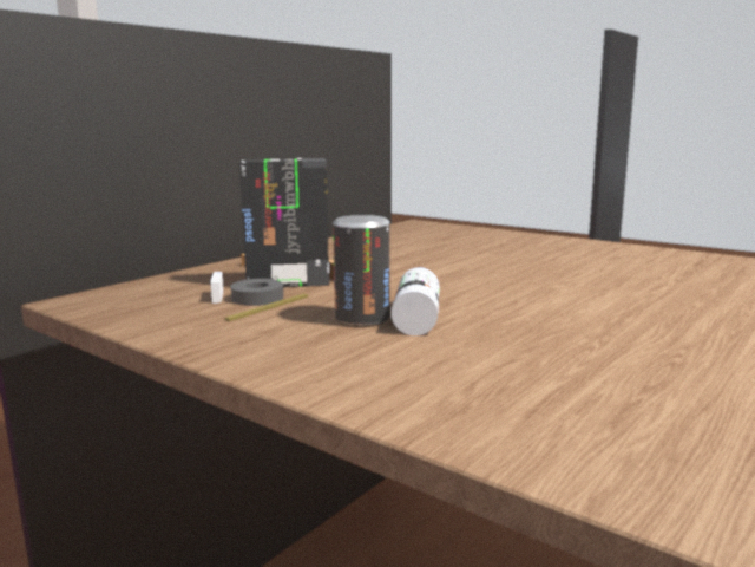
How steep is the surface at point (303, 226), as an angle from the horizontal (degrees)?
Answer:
90 deg
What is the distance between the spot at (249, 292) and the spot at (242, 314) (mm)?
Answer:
53 millimeters
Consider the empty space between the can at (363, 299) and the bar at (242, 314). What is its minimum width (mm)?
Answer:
89 millimeters
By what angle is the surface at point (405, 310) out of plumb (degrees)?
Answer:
0 deg
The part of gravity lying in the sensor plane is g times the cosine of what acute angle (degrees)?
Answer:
15 deg
